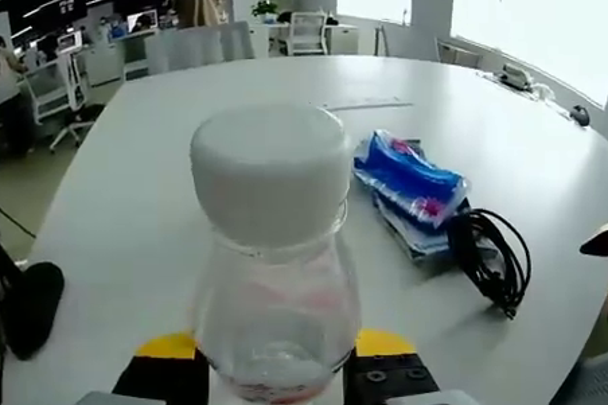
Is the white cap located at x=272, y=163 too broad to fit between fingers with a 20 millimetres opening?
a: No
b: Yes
b

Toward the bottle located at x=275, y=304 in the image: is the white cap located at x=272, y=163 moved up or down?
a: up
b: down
b

